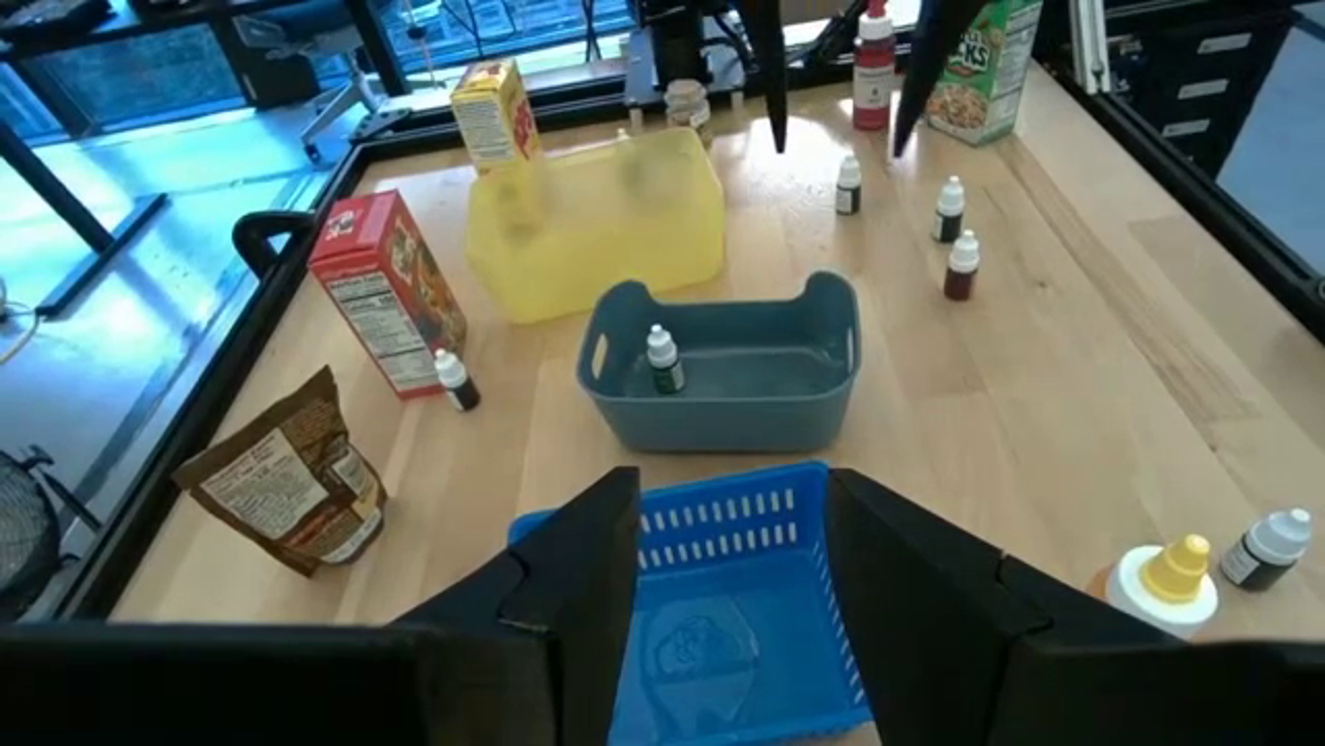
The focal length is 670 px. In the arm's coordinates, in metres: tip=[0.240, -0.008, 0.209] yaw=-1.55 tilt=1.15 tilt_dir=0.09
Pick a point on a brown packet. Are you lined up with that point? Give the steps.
Brown packet: pixel (282, 479)
Where the gripper would land, going straight down: below the image
Gap right in the image ~ -0.231 m
Gap up in the image ~ 0.141 m
Image right, in the arm's axes = (cos(yaw), sin(yaw)) = (cos(-1.55), sin(-1.55)) = (0.021, -1.000)
Image up, in the arm's axes = (-sin(yaw), cos(yaw)) = (1.000, 0.021)
Move = gap right * image right + gap up * image up = -0.231 * (0.021, -1.000) + 0.141 * (1.000, 0.021) = (0.136, 0.234) m
New position = tip + move = (0.240, -0.008) + (0.136, 0.234) = (0.376, 0.226) m
Length of the move = sqrt(0.136**2 + 0.234**2) = 0.271 m
Lined up (within 0.02 m)? 0.271 >= 0.02, so no
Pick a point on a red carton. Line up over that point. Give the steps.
Red carton: pixel (369, 262)
Where the gripper would land, going straight down: below the image
Gap right in the image ~ -0.203 m
Gap up in the image ~ 0.261 m
Image right, in the arm's axes = (cos(yaw), sin(yaw)) = (cos(-1.55), sin(-1.55)) = (0.021, -1.000)
Image up, in the arm's axes = (-sin(yaw), cos(yaw)) = (1.000, 0.021)
Move = gap right * image right + gap up * image up = -0.203 * (0.021, -1.000) + 0.261 * (1.000, 0.021) = (0.257, 0.208) m
New position = tip + move = (0.240, -0.008) + (0.257, 0.208) = (0.497, 0.200) m
Length of the move = sqrt(0.257**2 + 0.208**2) = 0.331 m
Lined up to begin with (within 0.02 m)? 0.331 >= 0.02, so no
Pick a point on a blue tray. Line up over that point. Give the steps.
Blue tray: pixel (738, 666)
Where the gripper would land, going straight down: below the image
Gap right in the image ~ -0.011 m
Gap up in the image ~ 0.063 m
Image right, in the arm's axes = (cos(yaw), sin(yaw)) = (cos(-1.55), sin(-1.55)) = (0.021, -1.000)
Image up, in the arm's axes = (-sin(yaw), cos(yaw)) = (1.000, 0.021)
Move = gap right * image right + gap up * image up = -0.011 * (0.021, -1.000) + 0.063 * (1.000, 0.021) = (0.063, 0.012) m
New position = tip + move = (0.240, -0.008) + (0.063, 0.012) = (0.303, 0.004) m
Length of the move = sqrt(0.063**2 + 0.012**2) = 0.064 m
Lined up to begin with (within 0.02 m)? 0.064 >= 0.02, so no
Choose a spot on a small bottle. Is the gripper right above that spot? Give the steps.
Small bottle: pixel (462, 392)
Where the gripper would land, going straight down: below the image
Gap right in the image ~ -0.179 m
Gap up in the image ~ 0.247 m
Image right, in the arm's axes = (cos(yaw), sin(yaw)) = (cos(-1.55), sin(-1.55)) = (0.021, -1.000)
Image up, in the arm's axes = (-sin(yaw), cos(yaw)) = (1.000, 0.021)
Move = gap right * image right + gap up * image up = -0.179 * (0.021, -1.000) + 0.247 * (1.000, 0.021) = (0.243, 0.184) m
New position = tip + move = (0.240, -0.008) + (0.243, 0.184) = (0.483, 0.176) m
Length of the move = sqrt(0.243**2 + 0.184**2) = 0.305 m
Lined up (within 0.02 m)? 0.305 >= 0.02, so no
